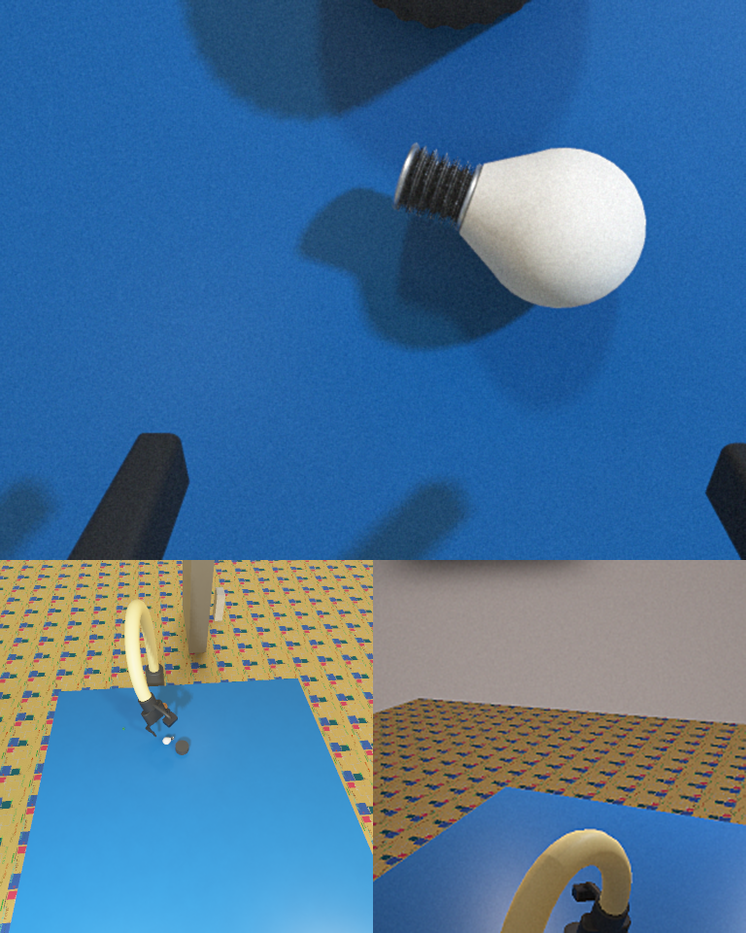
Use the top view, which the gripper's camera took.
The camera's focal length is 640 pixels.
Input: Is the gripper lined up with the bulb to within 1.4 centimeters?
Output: Nope.
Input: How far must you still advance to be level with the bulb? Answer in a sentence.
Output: The axial distance from the jaws to the bulb is 2.8 centimeters.
